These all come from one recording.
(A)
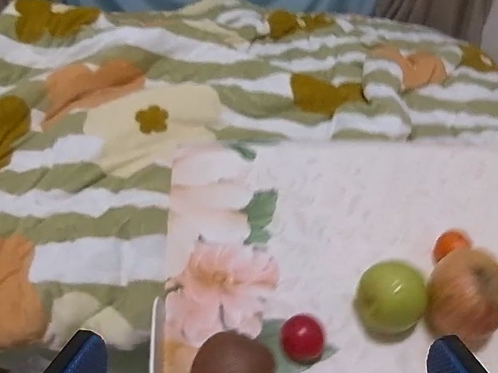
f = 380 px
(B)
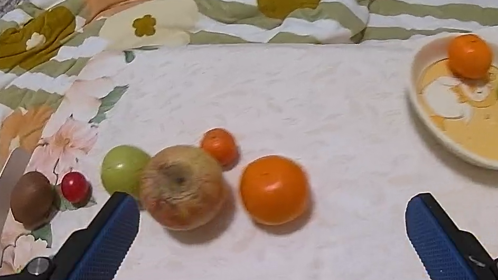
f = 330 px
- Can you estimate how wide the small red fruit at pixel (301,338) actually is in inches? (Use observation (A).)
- 1.2 in
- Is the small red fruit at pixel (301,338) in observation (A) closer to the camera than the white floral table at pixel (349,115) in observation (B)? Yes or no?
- yes
